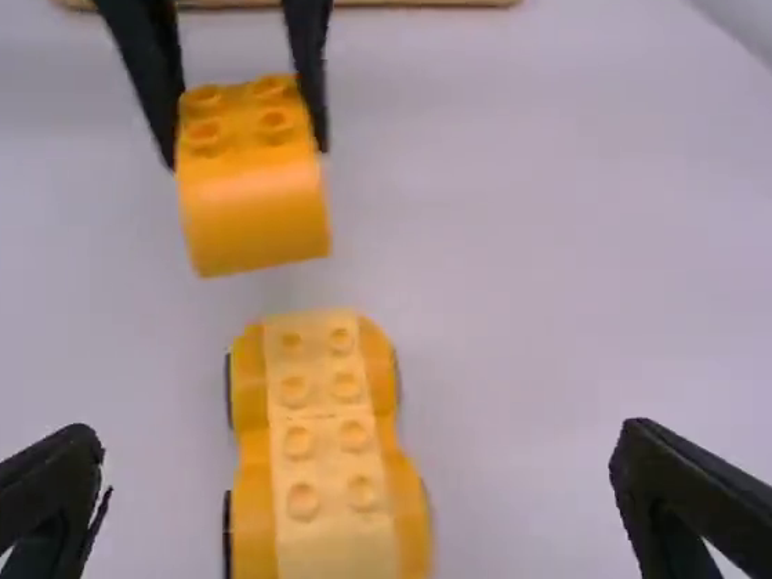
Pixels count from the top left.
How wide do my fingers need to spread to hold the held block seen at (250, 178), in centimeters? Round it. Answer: ~3 centimeters
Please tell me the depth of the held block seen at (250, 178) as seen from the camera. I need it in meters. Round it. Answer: ~0.12 meters
